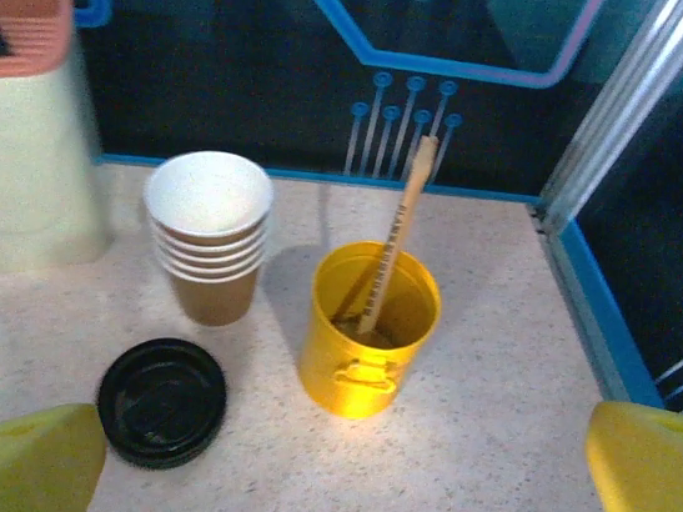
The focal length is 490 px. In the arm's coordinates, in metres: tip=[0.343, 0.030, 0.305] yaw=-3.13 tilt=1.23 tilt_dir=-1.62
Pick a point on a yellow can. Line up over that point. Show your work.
Yellow can: at (352, 379)
Where the gripper would land: below the picture
Error right in the picture ≈ 0.042 m
Error up in the picture ≈ 0.133 m
Picture right, in the arm's axes = (cos(yaw), sin(yaw)) = (cos(-3.13), sin(-3.13)) = (-1.000, -0.012)
Picture up, in the arm's axes = (-sin(yaw), cos(yaw)) = (0.012, -1.000)
Move = error right · picture right + error up · picture up = 0.042 · (-1.000, -0.012) + 0.133 · (0.012, -1.000) = (-0.040, -0.134) m
Target = tip + move = (0.343, 0.030) + (-0.040, -0.134) = (0.303, -0.104) m
Distance to move = √((-0.040)² + (-0.134)²) = 0.140 m
Lined up before moving (within 0.02 m)? 0.140 ≥ 0.02, so no
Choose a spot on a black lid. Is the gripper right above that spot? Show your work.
Black lid: at (161, 403)
Where the gripper would land: below the picture
Error right in the picture ≈ -0.094 m
Error up in the picture ≈ 0.126 m
Picture right, in the arm's axes = (cos(yaw), sin(yaw)) = (cos(-3.13), sin(-3.13)) = (-1.000, -0.012)
Picture up, in the arm's axes = (-sin(yaw), cos(yaw)) = (0.012, -1.000)
Move = error right · picture right + error up · picture up = -0.094 · (-1.000, -0.012) + 0.126 · (0.012, -1.000) = (0.096, -0.125) m
Target = tip + move = (0.343, 0.030) + (0.096, -0.125) = (0.439, -0.095) m
Distance to move = √(0.096² + (-0.125)²) = 0.158 m
Lined up (within 0.02 m)? 0.158 ≥ 0.02, so no
